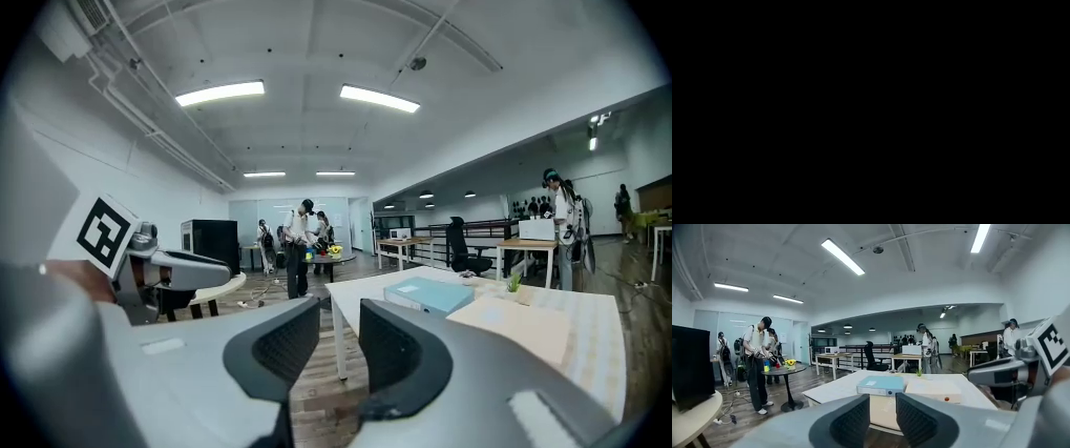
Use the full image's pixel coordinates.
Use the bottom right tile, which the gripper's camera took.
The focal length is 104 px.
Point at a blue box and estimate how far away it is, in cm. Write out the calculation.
Position in the image: (881, 385)
Opposite edges: (856, 385), (904, 385)
Size in pixels = 904 - 856 = 48 px
Physical size ~ 32.4 cm
Distance from the camera = focal length * physical size / size in pixels = 104 * 32.4 / 48 = 70.2 cm
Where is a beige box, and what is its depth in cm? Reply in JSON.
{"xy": [936, 387], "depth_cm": 55.5}
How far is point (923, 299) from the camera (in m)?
2.752
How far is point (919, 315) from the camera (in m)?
5.220
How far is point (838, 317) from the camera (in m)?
4.159
